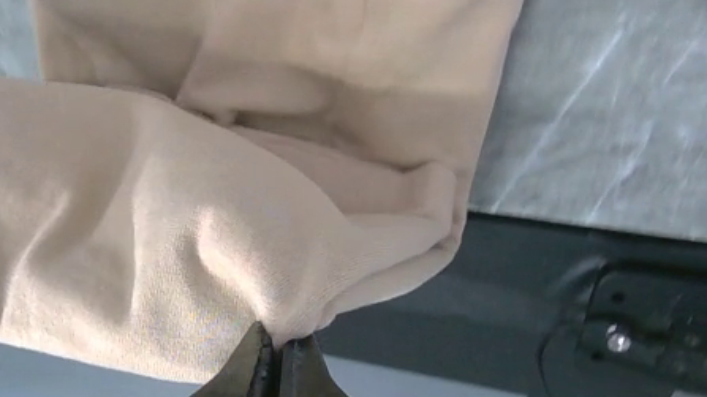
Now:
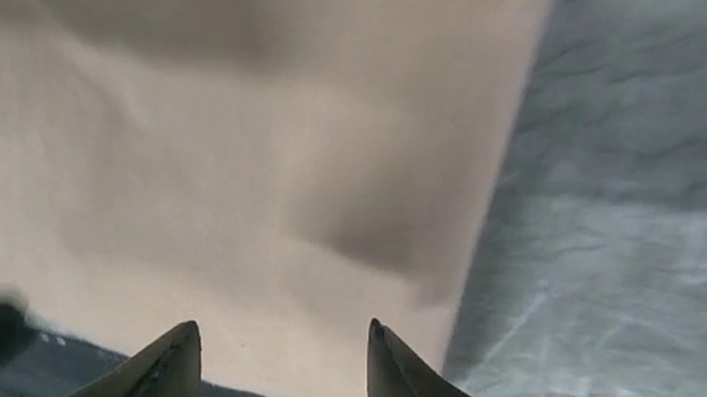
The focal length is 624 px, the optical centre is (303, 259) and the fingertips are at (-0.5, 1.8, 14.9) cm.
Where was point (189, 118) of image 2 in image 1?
out of view
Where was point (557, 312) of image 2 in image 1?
[630, 50]
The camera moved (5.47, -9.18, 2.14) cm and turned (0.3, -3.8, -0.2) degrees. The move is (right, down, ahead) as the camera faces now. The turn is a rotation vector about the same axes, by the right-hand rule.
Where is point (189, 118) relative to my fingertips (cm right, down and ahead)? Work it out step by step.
In image 1: out of view, so can't triangulate
Depth: about 19.2 cm
Right of the camera = (x - centre x) * depth / focal length = (189 - 303) * 19.2 / 624 = -3.5 cm
Down from the camera = (y - centre y) * depth / focal length = (118 - 259) * 19.2 / 624 = -4.3 cm
Offset = (right, down, depth) - fingertips = (-3.5, -4.3, 19.2) - (-0.5, 1.8, 14.9) = (-3.0, -6.1, 4.3) cm
Would the fingertips close on that exact spot? no
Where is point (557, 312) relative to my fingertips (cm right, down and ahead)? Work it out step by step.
In image 1: (630, 50)
Lens distortion: small
Corrected for the turn = (630, 50) rotated by (-0.3, 3.8, 0.2) degrees = (685, 47)
Disparity in y = 47 - 312 = -265 px
Pixels from centre = 47 - 259 = -212 px
Depth = (focal length * move down - pixels from centre * move ahead) / disparity = (624 * (-9.18) - (-212) * 2.14) / (-265) = (-5728.32 - (-453.68)) / (-265) = -5274.64 / (-265) = 19.9 cm
Right of the camera = (x - centre x) * depth / focal length = (557 - 303) * 19.9 / 624 = 8.1 cm
Down from the camera = (y - centre y) * depth / focal length = (312 - 259) * 19.9 / 624 = 1.7 cm
Offset = (right, down, depth) - fingertips = (8.1, 1.7, 19.9) - (-0.5, 1.8, 14.9) = (8.6, -0.1, 5.0) cm
Would the fingertips close on that exact spot? no
